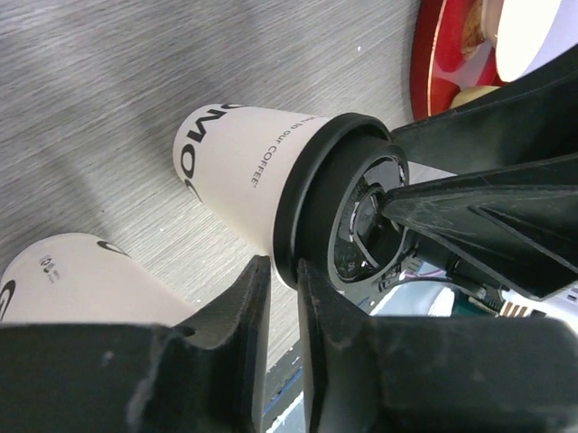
**Is pixel x=231, y=252 in excess of 60 cm from the lens?**
No

**How far from the camera would you say the cup at x=239, y=171 is? Roughly is fine.**
16 cm

**Is pixel x=143, y=13 or pixel x=351, y=122 the nearer one?**
Pixel x=351, y=122

**Give me the depth of pixel x=42, y=275. Roughly is fine.**
16 cm

**Is pixel x=204, y=234 in front of pixel x=188, y=324, as seen from the camera?**
No

**Estimate the distance between the camera and pixel x=404, y=233. Roughly is fine.**
18 cm

